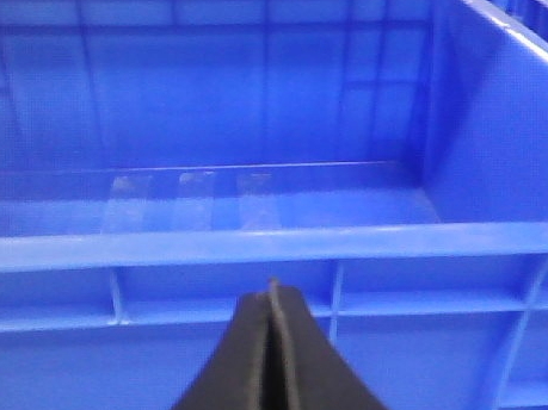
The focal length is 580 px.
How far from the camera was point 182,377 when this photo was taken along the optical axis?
0.678 feet

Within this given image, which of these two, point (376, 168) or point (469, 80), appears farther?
point (376, 168)

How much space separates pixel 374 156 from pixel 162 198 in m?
0.175

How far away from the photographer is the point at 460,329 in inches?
7.93

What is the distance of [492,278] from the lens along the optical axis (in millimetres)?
188

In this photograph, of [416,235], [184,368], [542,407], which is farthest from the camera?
[542,407]

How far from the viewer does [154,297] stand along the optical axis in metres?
0.185

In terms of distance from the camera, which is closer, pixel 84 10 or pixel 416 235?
pixel 416 235

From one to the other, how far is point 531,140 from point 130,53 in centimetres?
27.5

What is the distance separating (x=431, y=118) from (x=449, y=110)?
3.1 cm

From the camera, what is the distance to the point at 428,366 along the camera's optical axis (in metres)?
0.213

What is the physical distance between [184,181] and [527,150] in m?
0.254

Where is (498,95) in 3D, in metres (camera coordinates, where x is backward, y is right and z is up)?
(-0.343, 0.131, 0.064)

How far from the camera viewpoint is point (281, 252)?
17.1cm

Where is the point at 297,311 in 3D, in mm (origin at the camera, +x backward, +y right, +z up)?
(-103, 4, -19)

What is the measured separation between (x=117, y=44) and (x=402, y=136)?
23.3 centimetres

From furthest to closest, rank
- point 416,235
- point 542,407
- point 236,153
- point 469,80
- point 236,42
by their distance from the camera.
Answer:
point 236,153
point 236,42
point 469,80
point 542,407
point 416,235

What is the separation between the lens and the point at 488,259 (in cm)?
18.3

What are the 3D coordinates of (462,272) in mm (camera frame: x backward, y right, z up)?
(-186, 59, -21)

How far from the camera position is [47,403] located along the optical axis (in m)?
0.211

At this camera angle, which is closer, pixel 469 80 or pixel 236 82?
pixel 469 80

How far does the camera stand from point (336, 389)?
0.263ft

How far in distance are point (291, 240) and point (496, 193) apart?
0.215m
